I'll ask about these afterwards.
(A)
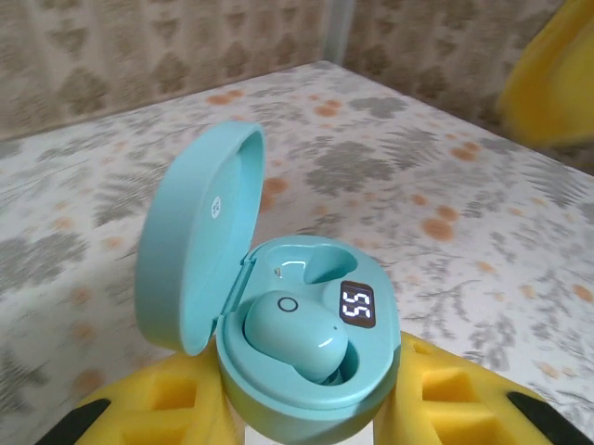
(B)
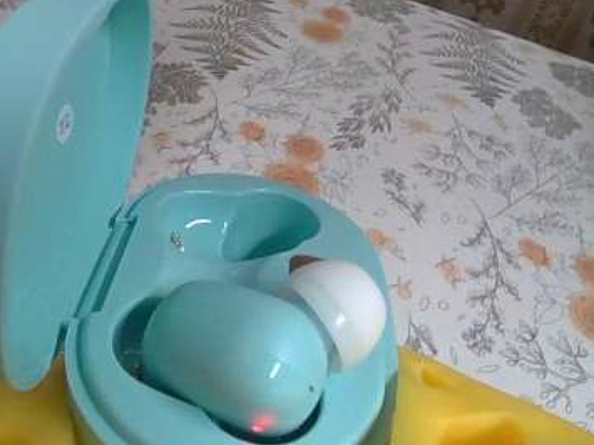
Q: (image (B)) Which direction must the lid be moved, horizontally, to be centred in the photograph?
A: Right.
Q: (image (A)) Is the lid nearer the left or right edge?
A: Left.
